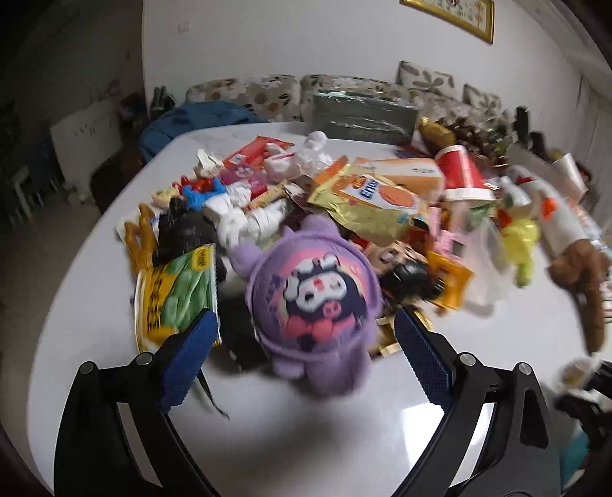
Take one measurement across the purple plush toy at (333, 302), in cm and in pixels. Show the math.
True size ≈ 7.1 cm
Endpoints: (254, 333), (380, 285)
Size in pixels = √((380 - 254)² + (333 - 285)²) = 135 px
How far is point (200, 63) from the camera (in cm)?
111.3
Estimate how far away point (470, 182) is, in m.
0.229
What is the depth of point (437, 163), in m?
0.260
